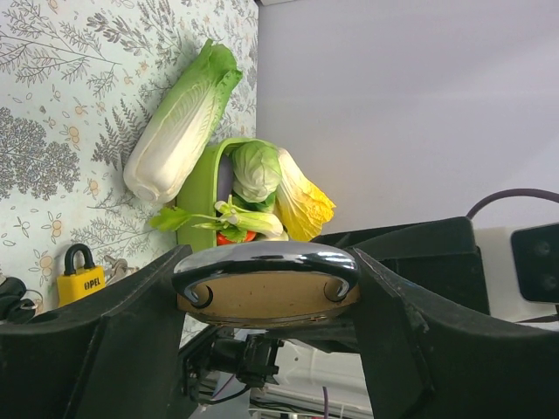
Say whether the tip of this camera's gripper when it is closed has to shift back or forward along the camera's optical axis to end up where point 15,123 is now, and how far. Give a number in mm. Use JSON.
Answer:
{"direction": "forward", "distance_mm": 141}

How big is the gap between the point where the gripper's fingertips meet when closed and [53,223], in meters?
0.278

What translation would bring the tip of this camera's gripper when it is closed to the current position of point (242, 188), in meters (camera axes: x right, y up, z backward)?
(-0.047, 0.058, -0.403)

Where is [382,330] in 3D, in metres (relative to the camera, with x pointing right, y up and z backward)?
(0.031, -0.034, -0.097)

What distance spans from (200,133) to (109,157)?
0.378ft

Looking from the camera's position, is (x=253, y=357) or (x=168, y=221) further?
(x=253, y=357)

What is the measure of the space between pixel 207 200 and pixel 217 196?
30 millimetres

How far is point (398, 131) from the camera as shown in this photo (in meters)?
0.800

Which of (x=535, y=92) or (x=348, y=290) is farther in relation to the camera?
(x=535, y=92)

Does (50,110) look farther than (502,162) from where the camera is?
No

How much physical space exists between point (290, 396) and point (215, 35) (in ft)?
2.892

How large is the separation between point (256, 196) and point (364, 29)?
0.531 metres

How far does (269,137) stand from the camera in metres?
0.889

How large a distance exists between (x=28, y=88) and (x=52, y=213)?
0.114m

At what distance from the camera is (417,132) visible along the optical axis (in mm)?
788

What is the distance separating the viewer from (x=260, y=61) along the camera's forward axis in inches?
34.54

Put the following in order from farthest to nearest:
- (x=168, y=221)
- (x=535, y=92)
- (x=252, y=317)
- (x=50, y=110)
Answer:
(x=535, y=92) → (x=168, y=221) → (x=50, y=110) → (x=252, y=317)

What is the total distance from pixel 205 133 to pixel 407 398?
16.76 inches

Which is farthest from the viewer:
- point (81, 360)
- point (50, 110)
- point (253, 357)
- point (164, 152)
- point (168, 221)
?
point (253, 357)

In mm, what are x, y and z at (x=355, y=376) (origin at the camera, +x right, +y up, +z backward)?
(135, -267, -553)

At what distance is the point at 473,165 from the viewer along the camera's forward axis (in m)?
0.759

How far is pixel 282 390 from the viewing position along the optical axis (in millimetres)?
920

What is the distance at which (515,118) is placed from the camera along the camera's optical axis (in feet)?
2.385

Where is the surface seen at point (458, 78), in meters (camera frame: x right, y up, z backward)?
(0.412, 0.299, -0.754)

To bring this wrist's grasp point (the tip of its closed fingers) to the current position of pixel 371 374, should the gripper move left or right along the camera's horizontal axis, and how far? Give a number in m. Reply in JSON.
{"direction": "right", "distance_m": 0.033}

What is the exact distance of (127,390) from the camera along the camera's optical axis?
0.262ft

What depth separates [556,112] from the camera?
703 millimetres
